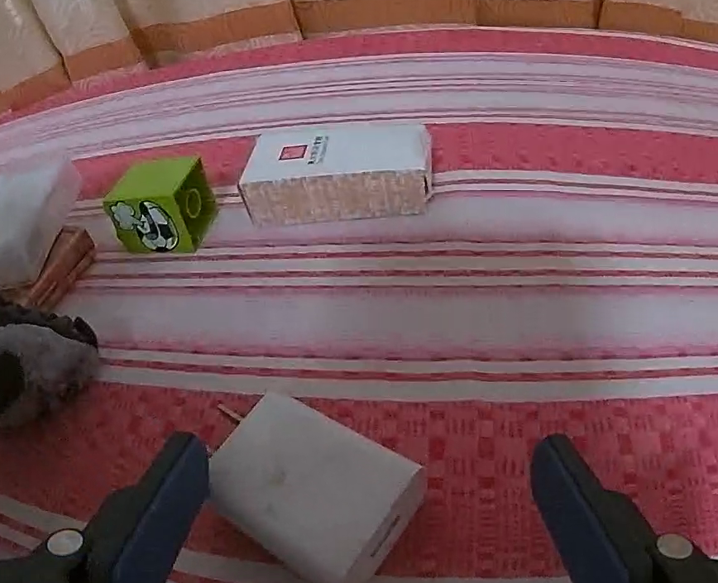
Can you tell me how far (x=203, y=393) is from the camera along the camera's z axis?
164 millimetres

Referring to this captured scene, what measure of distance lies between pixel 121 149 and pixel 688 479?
354 millimetres

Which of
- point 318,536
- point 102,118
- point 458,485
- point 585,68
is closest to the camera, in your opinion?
point 318,536

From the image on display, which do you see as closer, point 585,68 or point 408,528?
point 408,528

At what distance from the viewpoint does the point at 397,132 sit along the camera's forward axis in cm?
21.5

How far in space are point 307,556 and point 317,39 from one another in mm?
416

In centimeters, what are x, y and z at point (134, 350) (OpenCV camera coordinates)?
(-8.6, 2.2, 18.1)

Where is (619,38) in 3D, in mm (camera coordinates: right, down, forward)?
(219, -216, 351)

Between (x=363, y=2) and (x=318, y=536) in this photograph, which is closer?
(x=318, y=536)

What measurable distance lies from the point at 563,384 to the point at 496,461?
0.034 meters

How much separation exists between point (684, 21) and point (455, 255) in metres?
0.382

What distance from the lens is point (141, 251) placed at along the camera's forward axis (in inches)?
8.70

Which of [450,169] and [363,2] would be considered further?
[363,2]

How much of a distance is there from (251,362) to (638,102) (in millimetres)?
274

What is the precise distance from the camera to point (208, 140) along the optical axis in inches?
11.52

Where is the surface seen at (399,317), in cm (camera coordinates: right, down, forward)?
(1.4, 0.9, 17.7)

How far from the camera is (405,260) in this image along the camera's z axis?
19.6 centimetres

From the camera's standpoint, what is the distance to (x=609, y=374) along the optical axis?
5.83 inches

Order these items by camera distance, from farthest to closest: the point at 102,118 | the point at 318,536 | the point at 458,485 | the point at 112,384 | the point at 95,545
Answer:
1. the point at 102,118
2. the point at 112,384
3. the point at 458,485
4. the point at 318,536
5. the point at 95,545

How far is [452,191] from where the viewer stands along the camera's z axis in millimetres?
222

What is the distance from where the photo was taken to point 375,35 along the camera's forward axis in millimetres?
386

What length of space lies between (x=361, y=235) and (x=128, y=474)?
0.421 ft

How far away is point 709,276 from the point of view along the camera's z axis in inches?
6.65
